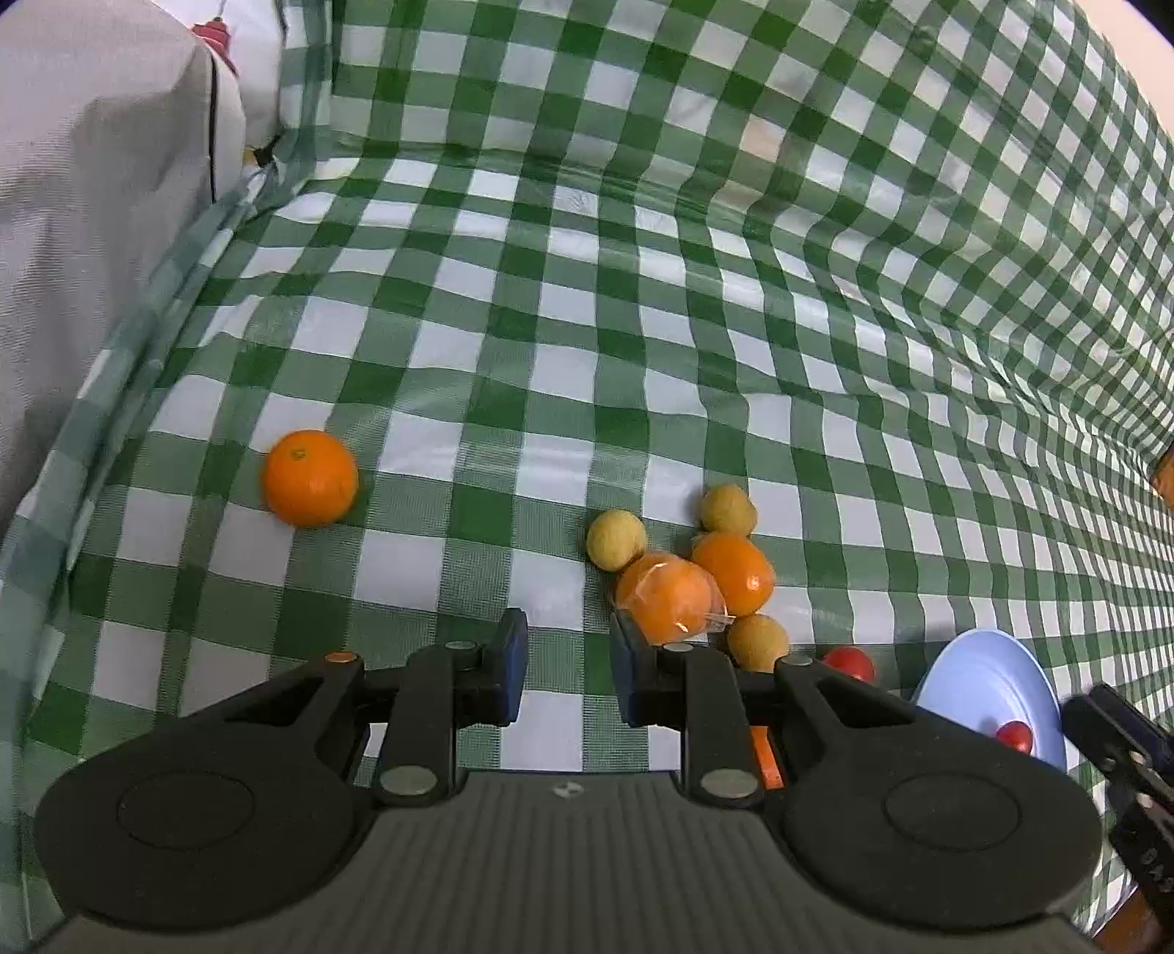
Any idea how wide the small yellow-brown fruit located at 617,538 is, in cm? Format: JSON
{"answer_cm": 2.7}
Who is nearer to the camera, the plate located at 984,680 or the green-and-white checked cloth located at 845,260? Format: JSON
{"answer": "plate"}
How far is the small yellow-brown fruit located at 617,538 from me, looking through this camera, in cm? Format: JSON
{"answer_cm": 22.9}
